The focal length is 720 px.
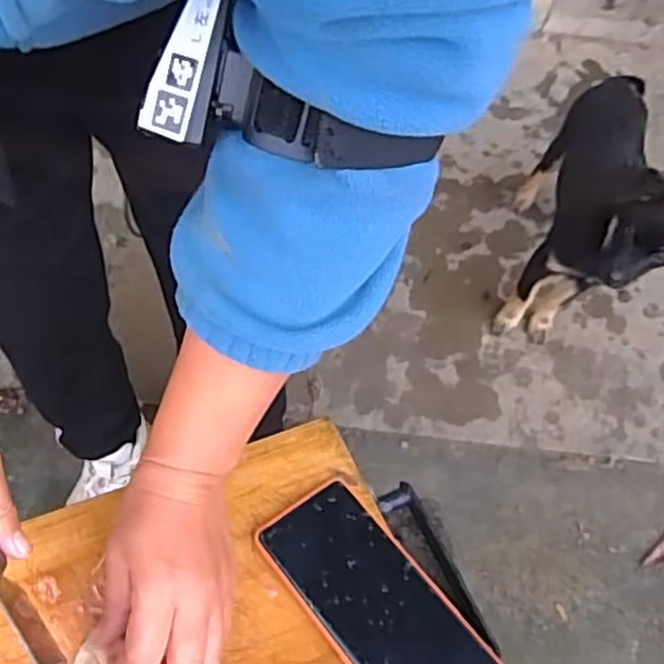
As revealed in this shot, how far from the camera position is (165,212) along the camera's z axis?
57.6 centimetres

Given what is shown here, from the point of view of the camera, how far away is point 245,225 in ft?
1.042

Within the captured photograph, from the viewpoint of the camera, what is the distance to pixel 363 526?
1.537 feet

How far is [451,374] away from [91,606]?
937mm

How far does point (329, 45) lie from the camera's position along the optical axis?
0.816 ft

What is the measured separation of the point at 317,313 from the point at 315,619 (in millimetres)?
208

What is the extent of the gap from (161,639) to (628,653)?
3.035 feet

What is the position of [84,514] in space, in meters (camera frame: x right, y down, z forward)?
(-0.164, 0.120, 0.445)

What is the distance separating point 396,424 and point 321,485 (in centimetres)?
72.7

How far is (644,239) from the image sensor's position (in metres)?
0.970

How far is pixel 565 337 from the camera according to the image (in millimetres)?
1344

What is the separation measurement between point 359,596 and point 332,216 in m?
0.251

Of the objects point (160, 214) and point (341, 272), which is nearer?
point (341, 272)

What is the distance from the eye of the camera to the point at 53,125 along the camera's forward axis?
49.1 cm

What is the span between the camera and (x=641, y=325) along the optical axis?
4.555 feet

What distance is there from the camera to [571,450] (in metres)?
1.224

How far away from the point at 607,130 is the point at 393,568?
0.923 meters

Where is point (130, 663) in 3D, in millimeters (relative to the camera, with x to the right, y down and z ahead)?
(-102, 168, 338)

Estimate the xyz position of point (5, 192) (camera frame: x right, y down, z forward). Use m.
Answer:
(-0.213, -0.090, 0.450)
